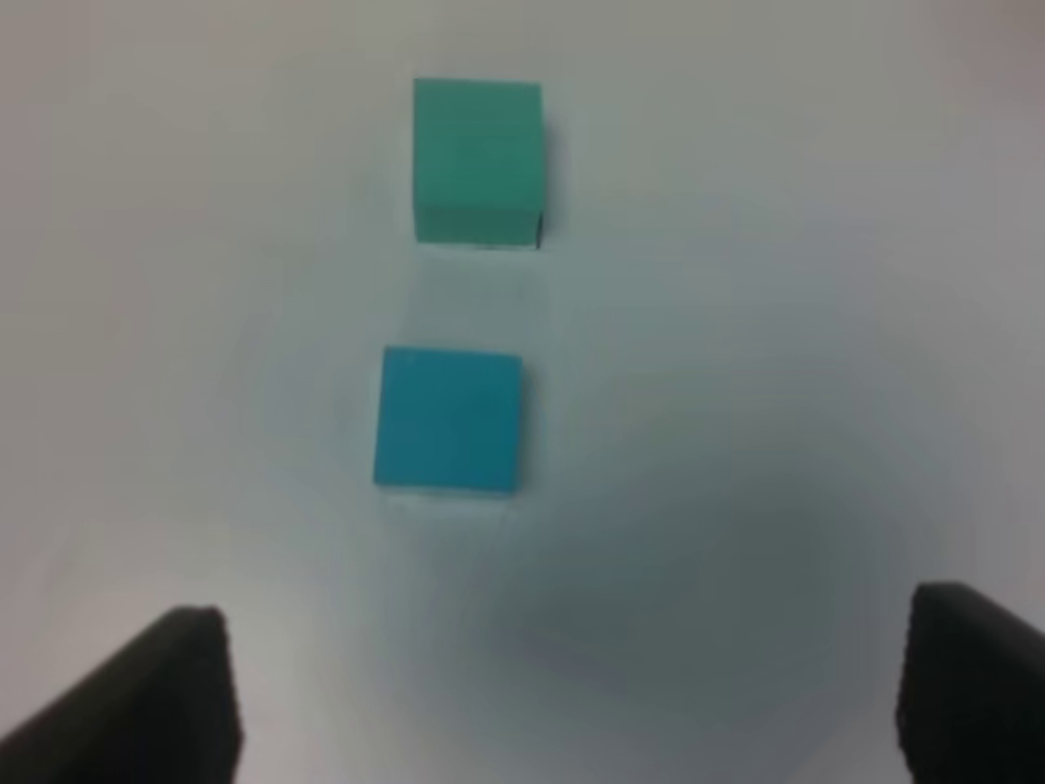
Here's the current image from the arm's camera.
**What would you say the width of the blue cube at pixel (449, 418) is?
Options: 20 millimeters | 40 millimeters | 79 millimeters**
40 millimeters

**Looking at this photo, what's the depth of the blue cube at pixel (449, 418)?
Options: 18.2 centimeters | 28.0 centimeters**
28.0 centimeters

